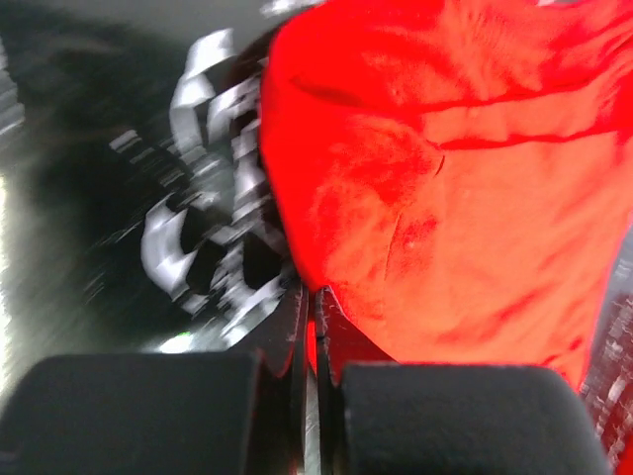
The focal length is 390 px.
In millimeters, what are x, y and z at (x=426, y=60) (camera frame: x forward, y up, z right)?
(147, 69, 42)

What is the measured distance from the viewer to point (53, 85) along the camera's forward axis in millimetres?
94

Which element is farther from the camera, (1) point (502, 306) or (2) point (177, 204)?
(1) point (502, 306)

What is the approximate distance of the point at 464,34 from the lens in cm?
15.5

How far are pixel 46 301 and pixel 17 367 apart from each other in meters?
0.093

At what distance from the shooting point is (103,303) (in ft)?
0.384

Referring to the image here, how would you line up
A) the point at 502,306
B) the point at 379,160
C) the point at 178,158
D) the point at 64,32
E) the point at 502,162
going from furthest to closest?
the point at 502,306 → the point at 502,162 → the point at 379,160 → the point at 178,158 → the point at 64,32

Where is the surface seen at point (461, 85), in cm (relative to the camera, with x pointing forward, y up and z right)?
(16.1, 6.5, 6.0)

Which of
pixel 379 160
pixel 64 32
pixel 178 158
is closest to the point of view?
pixel 64 32

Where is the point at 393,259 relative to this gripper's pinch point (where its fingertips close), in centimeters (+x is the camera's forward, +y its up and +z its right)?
(1.1, 1.2, 3.3)

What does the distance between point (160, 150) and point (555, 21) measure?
0.634ft

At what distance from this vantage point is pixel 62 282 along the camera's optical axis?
110 millimetres

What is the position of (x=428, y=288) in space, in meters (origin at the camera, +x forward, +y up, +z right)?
(0.176, -0.022, 0.051)

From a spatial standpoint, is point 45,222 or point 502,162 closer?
point 45,222

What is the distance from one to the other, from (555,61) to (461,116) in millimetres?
71

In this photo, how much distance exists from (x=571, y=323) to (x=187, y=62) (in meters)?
0.281

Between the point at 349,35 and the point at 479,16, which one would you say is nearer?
the point at 349,35

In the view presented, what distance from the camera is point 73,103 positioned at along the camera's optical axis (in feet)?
0.320

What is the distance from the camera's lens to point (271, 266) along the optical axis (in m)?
0.144

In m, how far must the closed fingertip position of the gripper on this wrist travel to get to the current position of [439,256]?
0.064

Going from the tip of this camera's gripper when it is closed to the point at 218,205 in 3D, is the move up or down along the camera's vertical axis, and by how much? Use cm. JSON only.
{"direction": "up", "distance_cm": 3.1}

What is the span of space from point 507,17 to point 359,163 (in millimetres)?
101

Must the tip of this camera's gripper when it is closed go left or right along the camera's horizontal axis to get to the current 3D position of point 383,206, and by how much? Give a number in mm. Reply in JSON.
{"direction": "right", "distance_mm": 27}

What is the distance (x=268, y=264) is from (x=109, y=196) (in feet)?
0.188

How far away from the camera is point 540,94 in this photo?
0.626 ft

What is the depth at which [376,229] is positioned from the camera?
152 mm

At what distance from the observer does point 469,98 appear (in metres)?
0.165
